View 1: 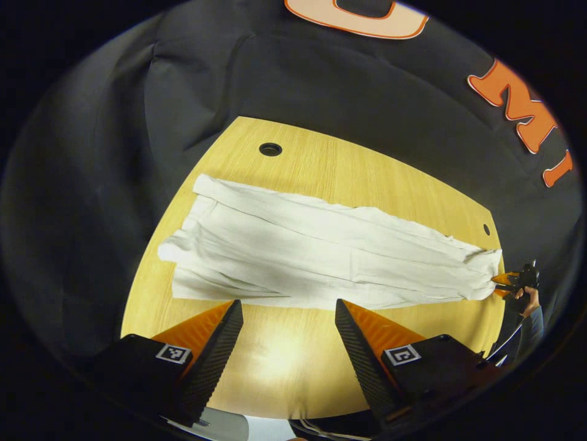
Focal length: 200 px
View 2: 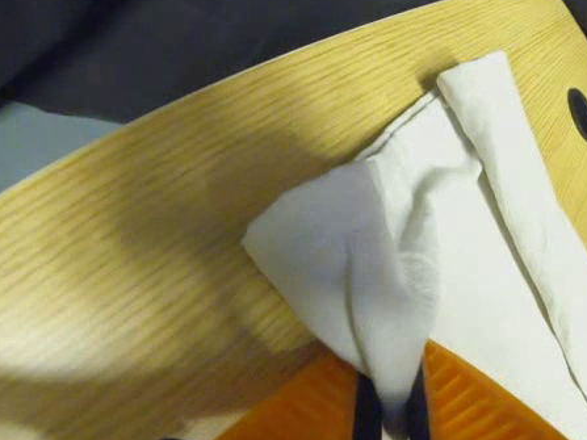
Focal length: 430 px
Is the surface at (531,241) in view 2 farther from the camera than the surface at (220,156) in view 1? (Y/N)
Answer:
N
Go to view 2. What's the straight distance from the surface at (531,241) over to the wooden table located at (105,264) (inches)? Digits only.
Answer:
8.3
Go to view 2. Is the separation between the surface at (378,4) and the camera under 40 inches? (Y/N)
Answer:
Y
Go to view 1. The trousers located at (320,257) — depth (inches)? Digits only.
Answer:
13.1
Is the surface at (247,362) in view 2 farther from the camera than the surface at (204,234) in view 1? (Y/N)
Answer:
N
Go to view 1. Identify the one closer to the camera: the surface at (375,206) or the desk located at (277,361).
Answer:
desk located at (277,361)
